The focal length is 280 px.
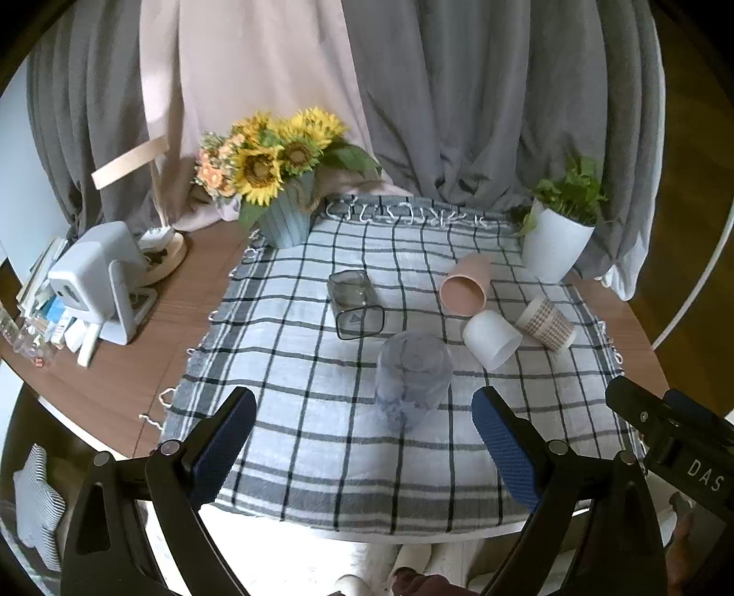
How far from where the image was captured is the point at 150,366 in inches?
13.95

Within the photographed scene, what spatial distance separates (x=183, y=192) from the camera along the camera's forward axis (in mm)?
599

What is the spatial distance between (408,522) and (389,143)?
687 millimetres

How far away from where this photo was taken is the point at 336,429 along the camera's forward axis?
30.8 centimetres

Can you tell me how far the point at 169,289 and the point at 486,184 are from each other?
702 mm

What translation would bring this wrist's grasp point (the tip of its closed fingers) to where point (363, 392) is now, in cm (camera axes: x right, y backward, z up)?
(-0.1, -21.1, -6.6)

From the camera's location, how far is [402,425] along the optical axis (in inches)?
12.28

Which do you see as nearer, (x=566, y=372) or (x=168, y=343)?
(x=566, y=372)

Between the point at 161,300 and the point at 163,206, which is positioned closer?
the point at 161,300

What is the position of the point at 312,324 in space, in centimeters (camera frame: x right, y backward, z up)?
(-7.6, -41.6, -1.9)

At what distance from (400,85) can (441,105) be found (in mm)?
88

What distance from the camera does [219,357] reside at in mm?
369

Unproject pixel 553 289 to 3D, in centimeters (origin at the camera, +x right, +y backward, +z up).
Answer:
(38.7, -48.2, 4.4)

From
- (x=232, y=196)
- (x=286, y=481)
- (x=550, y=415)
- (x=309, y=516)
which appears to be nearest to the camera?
(x=309, y=516)

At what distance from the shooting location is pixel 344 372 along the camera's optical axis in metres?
0.36

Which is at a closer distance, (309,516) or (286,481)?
(309,516)

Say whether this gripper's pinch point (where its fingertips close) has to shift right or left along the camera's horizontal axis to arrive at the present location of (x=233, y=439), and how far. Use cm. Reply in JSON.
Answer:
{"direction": "left", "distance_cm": 4.6}

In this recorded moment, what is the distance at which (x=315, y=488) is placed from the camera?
0.845 feet

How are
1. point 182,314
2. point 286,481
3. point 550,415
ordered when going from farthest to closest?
1. point 182,314
2. point 550,415
3. point 286,481

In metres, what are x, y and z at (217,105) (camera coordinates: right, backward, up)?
(-0.303, -0.408, 0.429)

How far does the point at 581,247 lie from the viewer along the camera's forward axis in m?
0.42

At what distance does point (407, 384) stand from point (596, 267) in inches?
23.09

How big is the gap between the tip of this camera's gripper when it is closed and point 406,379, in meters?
0.11

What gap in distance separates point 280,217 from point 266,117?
0.19 metres

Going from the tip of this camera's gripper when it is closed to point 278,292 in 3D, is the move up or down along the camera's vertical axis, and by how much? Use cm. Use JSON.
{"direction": "up", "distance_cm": 6.7}

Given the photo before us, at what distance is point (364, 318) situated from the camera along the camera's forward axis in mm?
424

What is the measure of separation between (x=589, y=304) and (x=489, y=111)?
447 mm
